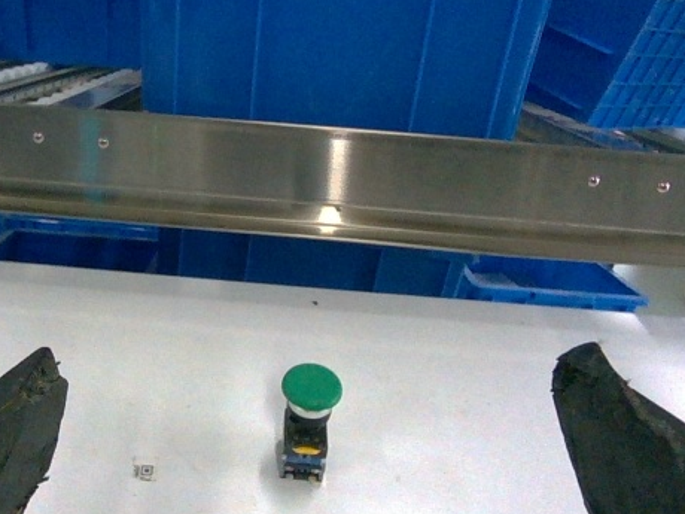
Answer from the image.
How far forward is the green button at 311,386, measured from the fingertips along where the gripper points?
20.1 centimeters
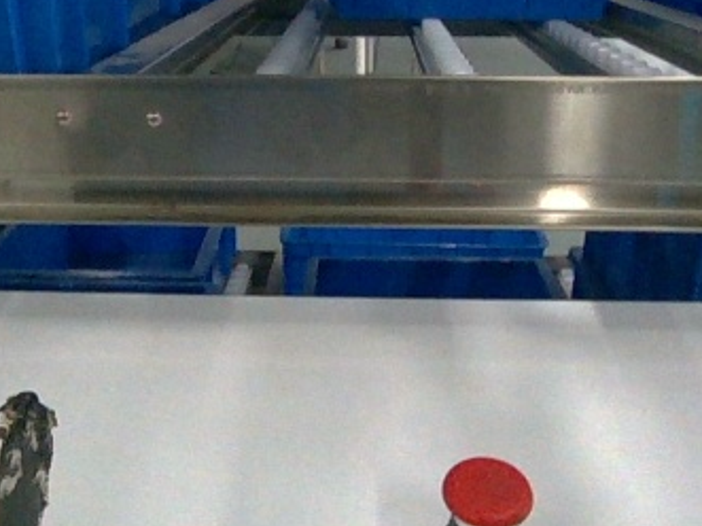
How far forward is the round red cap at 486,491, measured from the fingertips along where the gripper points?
18.2 centimeters
